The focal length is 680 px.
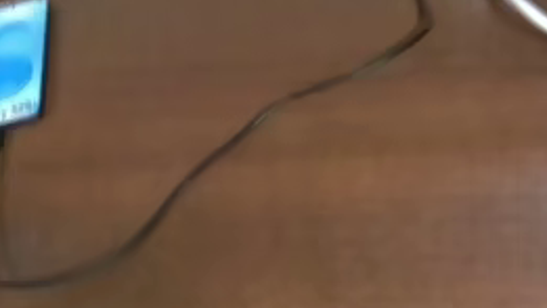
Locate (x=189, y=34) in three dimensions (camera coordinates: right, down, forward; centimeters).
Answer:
(-7.4, -10.4, 58.8)

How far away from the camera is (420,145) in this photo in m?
0.49

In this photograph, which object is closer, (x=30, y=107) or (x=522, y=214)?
(x=522, y=214)

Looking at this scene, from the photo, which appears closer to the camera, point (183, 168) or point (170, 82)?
point (183, 168)

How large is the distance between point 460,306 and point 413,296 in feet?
0.08

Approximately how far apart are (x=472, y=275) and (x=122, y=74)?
1.030 feet

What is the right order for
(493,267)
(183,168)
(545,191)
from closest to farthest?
(493,267) < (545,191) < (183,168)

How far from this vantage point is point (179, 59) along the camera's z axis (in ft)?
1.86

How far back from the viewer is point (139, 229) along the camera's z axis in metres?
0.47

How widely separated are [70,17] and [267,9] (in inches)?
7.45

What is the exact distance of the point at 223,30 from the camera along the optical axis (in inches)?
22.98

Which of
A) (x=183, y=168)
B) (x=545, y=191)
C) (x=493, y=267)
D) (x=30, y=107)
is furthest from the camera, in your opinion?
(x=30, y=107)

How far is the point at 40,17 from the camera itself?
61.6 cm

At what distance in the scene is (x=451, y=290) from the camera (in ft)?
1.39

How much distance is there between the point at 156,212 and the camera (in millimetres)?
479

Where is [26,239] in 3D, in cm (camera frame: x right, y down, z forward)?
(-17.9, 6.2, 47.5)

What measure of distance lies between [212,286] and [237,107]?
5.91 inches

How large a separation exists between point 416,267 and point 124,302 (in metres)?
0.18

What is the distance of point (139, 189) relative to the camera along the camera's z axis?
0.49m

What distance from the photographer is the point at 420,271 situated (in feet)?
1.42

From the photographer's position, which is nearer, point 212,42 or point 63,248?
point 63,248

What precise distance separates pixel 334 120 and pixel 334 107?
12 mm

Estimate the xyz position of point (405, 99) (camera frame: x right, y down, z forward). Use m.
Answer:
(0.094, -0.040, 0.514)
